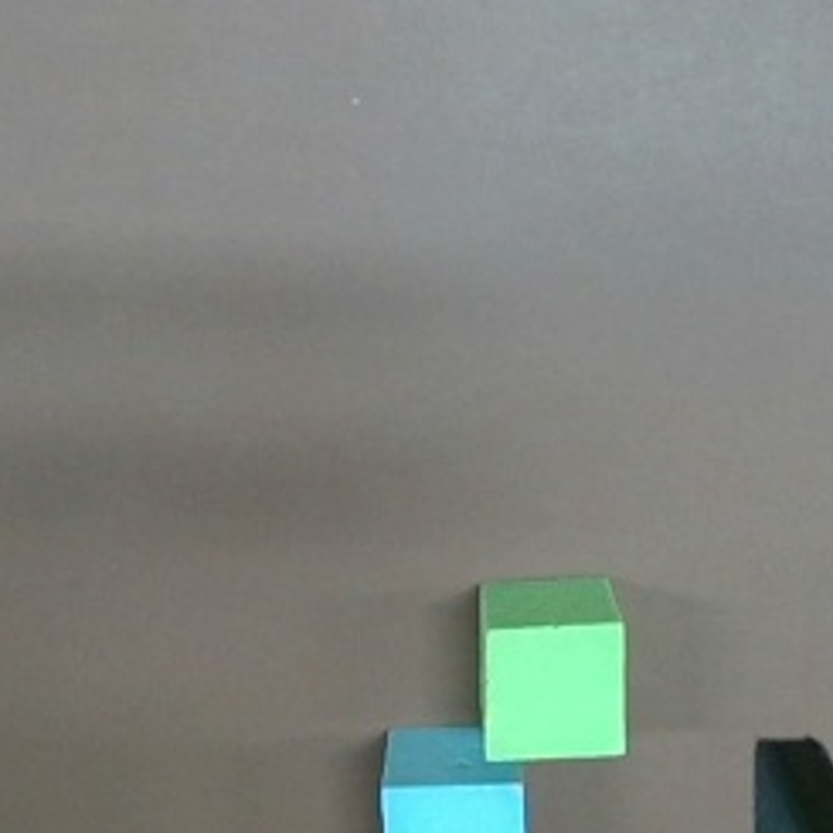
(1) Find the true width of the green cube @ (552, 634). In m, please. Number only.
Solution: 0.061
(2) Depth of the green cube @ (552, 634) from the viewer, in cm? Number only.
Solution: 55.7
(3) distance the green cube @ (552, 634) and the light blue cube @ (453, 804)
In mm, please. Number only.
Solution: 87
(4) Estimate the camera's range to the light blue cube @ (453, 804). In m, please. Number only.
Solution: 0.566
